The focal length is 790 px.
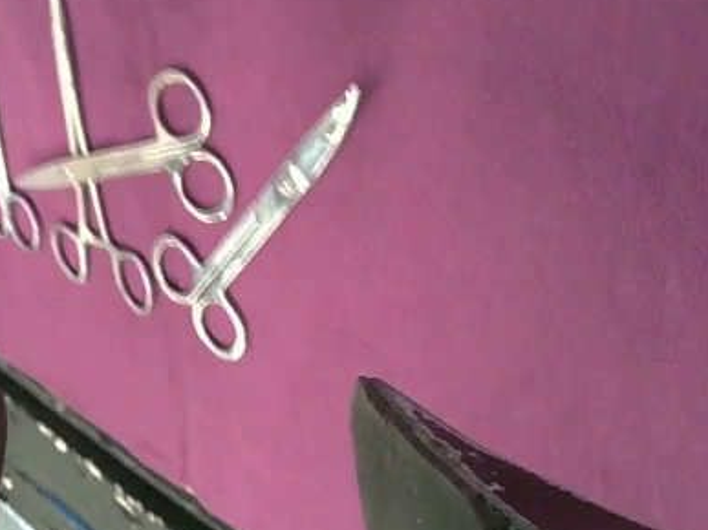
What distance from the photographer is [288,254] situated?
0.26 m

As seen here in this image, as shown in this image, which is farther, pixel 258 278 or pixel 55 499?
pixel 55 499

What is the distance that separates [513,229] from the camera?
20.9cm

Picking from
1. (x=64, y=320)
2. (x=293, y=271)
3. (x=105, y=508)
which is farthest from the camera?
(x=105, y=508)

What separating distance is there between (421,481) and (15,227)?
32.2 cm

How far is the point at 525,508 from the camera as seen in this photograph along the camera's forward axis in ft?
0.30

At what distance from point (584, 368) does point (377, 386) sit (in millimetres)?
88

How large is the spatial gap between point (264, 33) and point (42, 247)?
0.19m

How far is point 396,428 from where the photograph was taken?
12.0cm

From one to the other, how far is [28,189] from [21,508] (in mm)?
285

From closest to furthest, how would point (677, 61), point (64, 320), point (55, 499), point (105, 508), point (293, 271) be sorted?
point (677, 61), point (293, 271), point (64, 320), point (105, 508), point (55, 499)

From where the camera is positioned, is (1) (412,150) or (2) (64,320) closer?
(1) (412,150)

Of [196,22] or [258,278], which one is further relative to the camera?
[258,278]

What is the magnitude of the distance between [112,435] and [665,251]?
0.29 m

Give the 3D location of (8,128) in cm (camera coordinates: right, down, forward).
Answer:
(-15.9, -6.3, 34.3)

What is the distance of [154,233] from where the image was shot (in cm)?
30.4

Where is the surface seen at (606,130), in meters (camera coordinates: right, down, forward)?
(0.053, -0.029, 0.186)

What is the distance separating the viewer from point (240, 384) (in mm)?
305

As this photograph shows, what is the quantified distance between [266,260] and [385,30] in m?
0.09

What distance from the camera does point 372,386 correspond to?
0.468ft

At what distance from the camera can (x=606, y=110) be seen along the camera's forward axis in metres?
0.18

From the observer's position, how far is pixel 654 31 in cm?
17.2

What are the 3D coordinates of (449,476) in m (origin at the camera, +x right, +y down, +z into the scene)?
(0.011, 0.026, 0.100)
